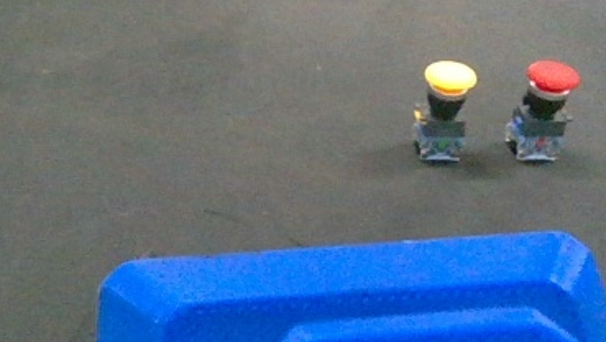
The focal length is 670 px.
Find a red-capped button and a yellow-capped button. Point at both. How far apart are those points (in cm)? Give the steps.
Red-capped button: pixel (555, 78), depth ≈ 51.3 cm
Yellow-capped button: pixel (450, 78), depth ≈ 51.2 cm
Offset in the image plane ≈ 8.2 cm
Depth offset = 51.3 − 51.2 = 0.1 cm
Straight-line distance = √(offset in the image plane² + depth offset²) = √(8.2² + 0.1²) = 8.2 cm
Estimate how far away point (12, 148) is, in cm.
57.5
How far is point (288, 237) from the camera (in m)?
0.479
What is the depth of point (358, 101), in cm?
63.4
